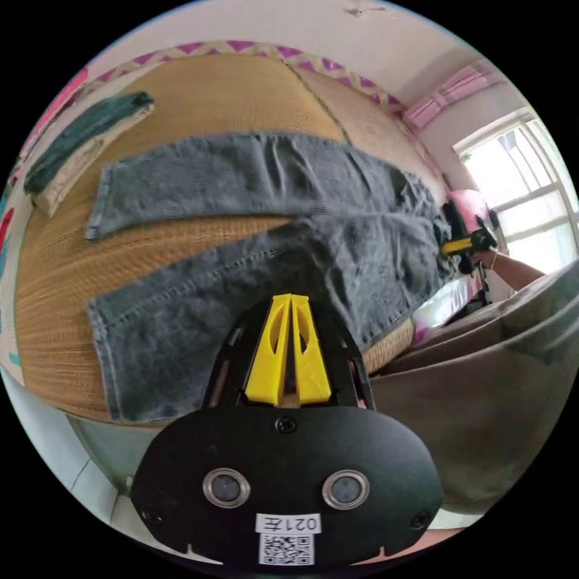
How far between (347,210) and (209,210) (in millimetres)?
288

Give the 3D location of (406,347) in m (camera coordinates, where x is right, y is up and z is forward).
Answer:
(0.306, -0.137, 0.381)

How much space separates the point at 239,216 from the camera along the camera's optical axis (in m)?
0.260

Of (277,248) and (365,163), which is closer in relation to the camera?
(277,248)

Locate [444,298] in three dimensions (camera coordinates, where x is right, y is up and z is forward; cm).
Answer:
(65.2, -1.5, 55.0)

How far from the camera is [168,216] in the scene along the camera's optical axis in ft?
0.707

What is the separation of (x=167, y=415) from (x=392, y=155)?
118.1 cm

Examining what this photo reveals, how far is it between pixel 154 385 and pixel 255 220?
301 mm

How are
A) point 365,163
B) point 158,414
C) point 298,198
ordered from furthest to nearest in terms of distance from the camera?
point 365,163
point 298,198
point 158,414

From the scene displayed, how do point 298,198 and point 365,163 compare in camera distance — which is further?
point 365,163

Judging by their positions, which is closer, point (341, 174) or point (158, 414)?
point (158, 414)

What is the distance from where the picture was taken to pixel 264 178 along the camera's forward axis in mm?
284

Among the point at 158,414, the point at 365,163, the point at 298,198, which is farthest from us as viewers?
the point at 365,163

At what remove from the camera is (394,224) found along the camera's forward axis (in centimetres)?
41.8

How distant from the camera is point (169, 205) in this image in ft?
0.711

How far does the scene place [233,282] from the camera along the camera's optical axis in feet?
0.782

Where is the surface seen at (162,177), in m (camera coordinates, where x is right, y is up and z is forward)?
(-0.237, 0.217, 0.214)

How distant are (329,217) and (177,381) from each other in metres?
0.389

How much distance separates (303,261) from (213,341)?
188 mm

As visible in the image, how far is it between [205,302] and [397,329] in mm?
411

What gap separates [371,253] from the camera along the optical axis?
356mm

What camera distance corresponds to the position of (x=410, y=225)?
0.458 m

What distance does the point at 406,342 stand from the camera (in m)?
0.378
